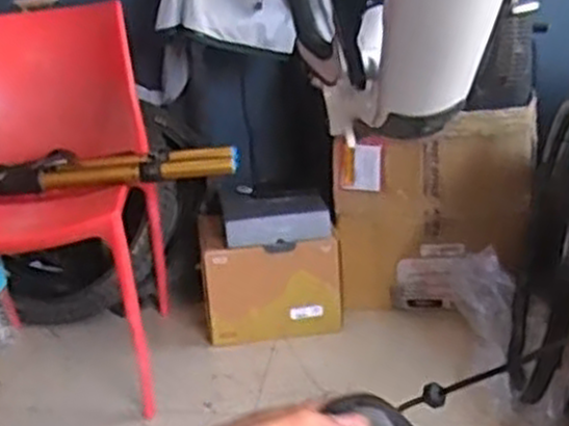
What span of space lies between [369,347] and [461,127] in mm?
543

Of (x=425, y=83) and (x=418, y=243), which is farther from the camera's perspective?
(x=418, y=243)

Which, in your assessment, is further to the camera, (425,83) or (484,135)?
(484,135)

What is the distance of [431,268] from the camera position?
6.567ft

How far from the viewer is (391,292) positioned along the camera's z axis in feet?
6.718

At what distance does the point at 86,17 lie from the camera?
6.133 feet

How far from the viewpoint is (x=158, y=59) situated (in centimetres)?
220.9

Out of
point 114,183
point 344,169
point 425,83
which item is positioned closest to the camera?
point 425,83

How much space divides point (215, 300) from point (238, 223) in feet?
0.605

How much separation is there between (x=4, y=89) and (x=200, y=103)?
1.685 feet

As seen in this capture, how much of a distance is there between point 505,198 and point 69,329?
42.85 inches

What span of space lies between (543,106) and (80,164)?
1.120m

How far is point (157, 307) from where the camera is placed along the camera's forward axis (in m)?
2.173

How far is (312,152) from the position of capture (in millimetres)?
2300

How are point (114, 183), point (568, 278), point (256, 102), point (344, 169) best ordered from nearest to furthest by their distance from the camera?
point (568, 278), point (114, 183), point (344, 169), point (256, 102)

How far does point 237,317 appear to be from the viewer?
6.318 feet

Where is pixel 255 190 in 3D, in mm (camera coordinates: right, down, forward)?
(-72, -55, 2053)

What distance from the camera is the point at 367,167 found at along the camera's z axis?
6.254ft

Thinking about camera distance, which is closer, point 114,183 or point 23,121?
point 114,183

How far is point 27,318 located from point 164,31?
824mm

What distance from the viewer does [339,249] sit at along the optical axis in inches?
77.31

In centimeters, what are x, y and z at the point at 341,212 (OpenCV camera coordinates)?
(13.4, -0.1, 196.2)

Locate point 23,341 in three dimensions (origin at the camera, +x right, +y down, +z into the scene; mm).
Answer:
(-644, 317, 2026)
